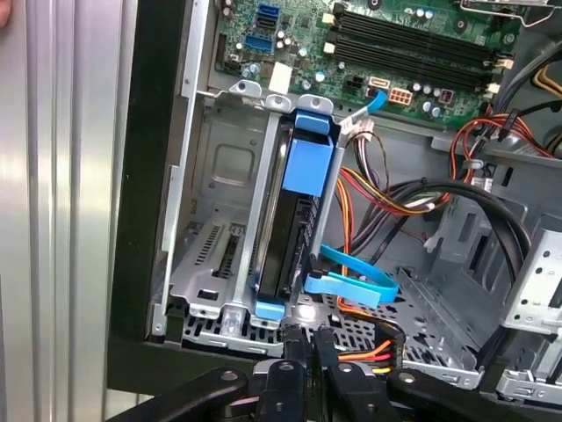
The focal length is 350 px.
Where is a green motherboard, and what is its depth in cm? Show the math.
Position in the image: (297, 26)
Edges: (222, 22), (501, 73)
Apparent size = sqrt((501 - 222)^2 + (73 - 22)^2) = 284 px
Actual size: about 24.0 cm
Distance = focal length * actual size / apparent size = 350 * 24.0 / 284 = 29.6 cm
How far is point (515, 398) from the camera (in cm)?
21.0
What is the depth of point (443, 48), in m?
0.291
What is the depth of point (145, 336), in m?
0.188
